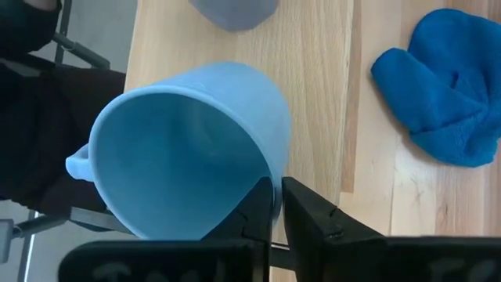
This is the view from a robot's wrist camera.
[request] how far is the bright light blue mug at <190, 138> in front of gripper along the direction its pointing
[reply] 2.2 inches
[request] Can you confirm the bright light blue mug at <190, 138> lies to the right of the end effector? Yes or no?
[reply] no
